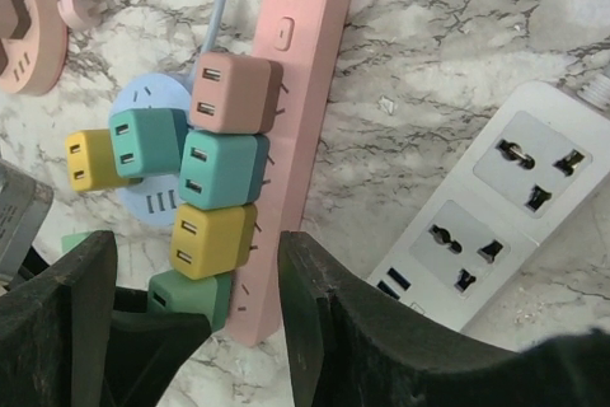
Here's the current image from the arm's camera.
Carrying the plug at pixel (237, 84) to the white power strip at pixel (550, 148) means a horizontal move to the right in the frame.
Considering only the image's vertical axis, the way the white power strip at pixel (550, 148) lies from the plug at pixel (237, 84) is down.
